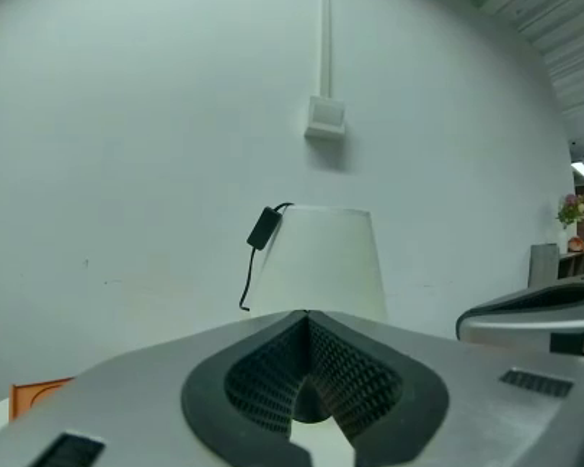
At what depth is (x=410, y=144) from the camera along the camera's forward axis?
51.9 centimetres

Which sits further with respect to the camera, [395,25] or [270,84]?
[395,25]

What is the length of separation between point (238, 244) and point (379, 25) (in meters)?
0.810

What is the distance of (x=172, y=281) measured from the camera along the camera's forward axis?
438mm

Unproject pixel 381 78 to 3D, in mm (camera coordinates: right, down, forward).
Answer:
(253, -442, 496)

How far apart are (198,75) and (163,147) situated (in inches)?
7.68

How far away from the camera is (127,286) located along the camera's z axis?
1.383 feet

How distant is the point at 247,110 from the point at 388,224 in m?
0.440

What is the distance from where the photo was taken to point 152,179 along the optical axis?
1.379 ft

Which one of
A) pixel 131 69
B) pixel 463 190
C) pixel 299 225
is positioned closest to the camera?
pixel 299 225

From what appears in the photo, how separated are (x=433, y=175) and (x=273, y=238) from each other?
1.700ft

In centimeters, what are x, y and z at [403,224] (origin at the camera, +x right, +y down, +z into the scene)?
(28.8, -2.0, 52.3)

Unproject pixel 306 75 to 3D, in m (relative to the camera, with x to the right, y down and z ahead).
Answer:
(0.031, -0.397, 0.462)

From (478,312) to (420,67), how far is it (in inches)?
31.00

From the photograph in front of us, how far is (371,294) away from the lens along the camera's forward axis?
283 millimetres

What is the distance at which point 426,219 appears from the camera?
1.763 ft

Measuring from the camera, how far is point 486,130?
22.91 inches

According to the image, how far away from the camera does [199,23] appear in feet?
1.330

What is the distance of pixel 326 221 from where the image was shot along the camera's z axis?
0.919ft

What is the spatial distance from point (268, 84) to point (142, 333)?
2.131ft

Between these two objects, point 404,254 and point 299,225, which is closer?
point 299,225

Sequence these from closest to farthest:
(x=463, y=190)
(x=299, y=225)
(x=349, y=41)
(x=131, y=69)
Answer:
(x=299, y=225)
(x=131, y=69)
(x=349, y=41)
(x=463, y=190)
